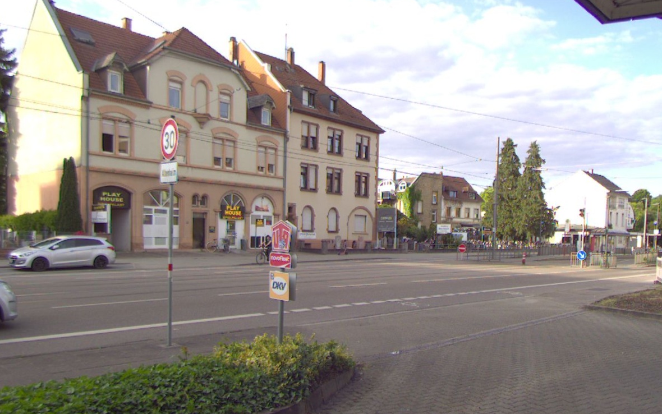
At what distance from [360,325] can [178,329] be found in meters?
3.39

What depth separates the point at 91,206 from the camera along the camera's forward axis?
3300 centimetres

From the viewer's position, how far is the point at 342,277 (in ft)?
66.8

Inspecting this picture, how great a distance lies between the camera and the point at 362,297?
15272 mm

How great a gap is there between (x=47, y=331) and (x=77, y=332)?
0.46 metres

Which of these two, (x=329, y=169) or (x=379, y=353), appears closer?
(x=379, y=353)

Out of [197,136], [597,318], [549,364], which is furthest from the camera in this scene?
[197,136]

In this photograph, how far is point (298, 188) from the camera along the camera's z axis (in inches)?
1835

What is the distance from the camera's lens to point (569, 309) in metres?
12.8

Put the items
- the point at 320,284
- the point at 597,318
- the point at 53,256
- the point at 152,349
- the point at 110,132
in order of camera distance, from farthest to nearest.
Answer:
1. the point at 110,132
2. the point at 53,256
3. the point at 320,284
4. the point at 597,318
5. the point at 152,349

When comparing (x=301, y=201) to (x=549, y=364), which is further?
(x=301, y=201)

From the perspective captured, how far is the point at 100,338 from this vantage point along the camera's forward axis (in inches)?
359

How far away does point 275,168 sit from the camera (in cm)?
4470

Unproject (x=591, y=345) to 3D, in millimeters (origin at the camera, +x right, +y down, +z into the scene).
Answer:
(4078, 2081, 8348)

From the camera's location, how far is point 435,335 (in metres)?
9.85

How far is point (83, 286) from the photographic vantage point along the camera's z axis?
1566 centimetres

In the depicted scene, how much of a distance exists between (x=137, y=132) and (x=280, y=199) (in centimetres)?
1269

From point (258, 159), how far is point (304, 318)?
3295 centimetres

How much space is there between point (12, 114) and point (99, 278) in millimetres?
28265

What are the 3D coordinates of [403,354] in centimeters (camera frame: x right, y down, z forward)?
(107, 209, 800)

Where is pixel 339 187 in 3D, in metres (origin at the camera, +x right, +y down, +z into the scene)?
(0.81, -1.66, 50.31)

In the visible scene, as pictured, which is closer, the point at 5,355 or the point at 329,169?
the point at 5,355

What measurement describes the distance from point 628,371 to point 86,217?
32.7 metres
